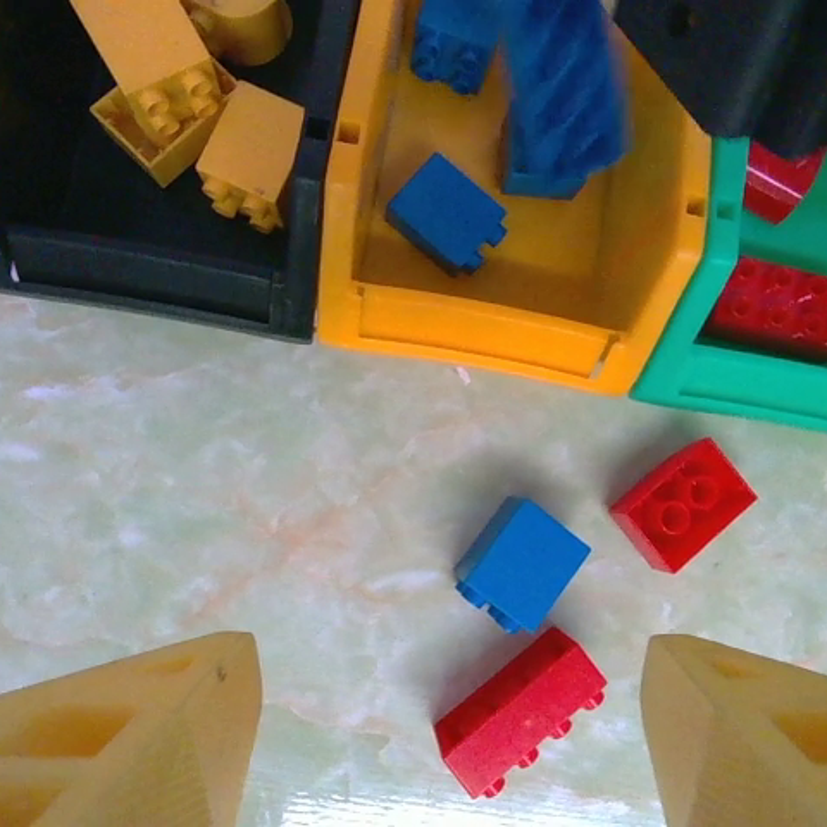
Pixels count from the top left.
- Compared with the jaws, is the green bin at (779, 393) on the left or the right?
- right
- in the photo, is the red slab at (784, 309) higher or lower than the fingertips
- higher
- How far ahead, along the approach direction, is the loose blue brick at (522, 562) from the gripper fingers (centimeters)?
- 12.2 cm
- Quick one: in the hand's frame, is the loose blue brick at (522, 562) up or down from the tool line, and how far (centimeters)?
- 9.6 cm down
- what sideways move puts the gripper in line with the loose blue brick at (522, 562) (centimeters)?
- 2.6 cm to the right
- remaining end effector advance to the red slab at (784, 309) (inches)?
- 7.7 in
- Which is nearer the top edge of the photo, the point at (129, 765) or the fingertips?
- the fingertips
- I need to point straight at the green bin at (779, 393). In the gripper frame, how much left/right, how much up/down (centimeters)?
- 12.5 cm to the right; 4.7 cm down
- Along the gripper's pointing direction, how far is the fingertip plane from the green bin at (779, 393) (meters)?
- 0.163 m
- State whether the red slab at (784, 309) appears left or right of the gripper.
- right
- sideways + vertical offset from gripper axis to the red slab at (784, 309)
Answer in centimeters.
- 13.6 cm to the right; 2.5 cm down
